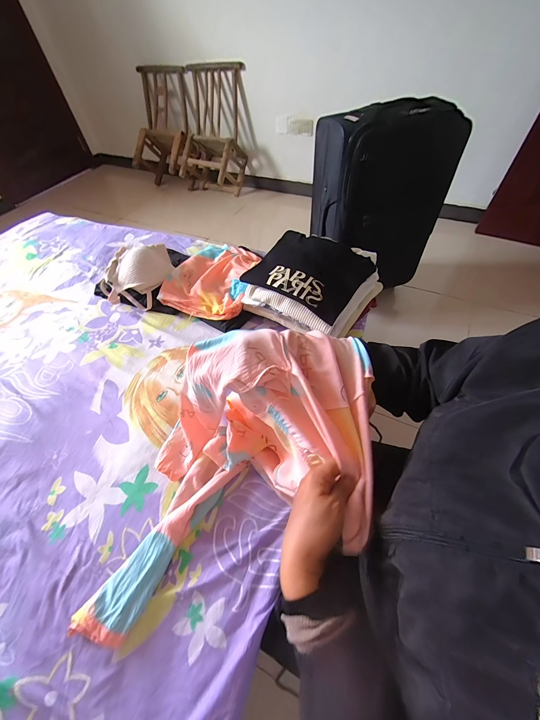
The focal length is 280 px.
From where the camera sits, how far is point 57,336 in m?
0.726

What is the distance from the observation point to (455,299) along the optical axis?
1.434m

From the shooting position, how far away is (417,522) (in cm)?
24.1

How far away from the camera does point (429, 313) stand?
141.9 centimetres

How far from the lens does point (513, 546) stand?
0.183 meters

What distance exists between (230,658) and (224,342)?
1.359ft

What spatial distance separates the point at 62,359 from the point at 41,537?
388 mm

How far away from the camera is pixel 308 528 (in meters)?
0.283

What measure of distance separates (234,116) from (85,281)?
5.978ft

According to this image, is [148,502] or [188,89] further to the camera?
[188,89]

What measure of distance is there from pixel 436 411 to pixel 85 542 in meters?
0.555

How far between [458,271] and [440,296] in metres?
0.184

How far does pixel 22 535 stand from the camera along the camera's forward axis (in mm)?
456

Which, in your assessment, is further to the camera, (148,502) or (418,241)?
(418,241)

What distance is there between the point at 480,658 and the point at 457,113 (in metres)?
1.223

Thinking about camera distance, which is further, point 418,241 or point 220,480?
point 418,241

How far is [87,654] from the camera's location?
0.374m

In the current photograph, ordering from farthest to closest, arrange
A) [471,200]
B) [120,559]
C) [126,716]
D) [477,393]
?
[471,200] > [120,559] > [126,716] > [477,393]

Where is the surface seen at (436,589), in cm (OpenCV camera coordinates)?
(12.0, 16.6, 20.2)

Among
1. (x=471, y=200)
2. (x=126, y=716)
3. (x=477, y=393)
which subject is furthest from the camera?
(x=471, y=200)

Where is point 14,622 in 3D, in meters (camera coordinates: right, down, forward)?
(-0.363, 0.372, 0.396)

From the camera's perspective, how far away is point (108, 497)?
489mm

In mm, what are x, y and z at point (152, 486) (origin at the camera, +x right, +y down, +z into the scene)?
(-207, 223, 493)
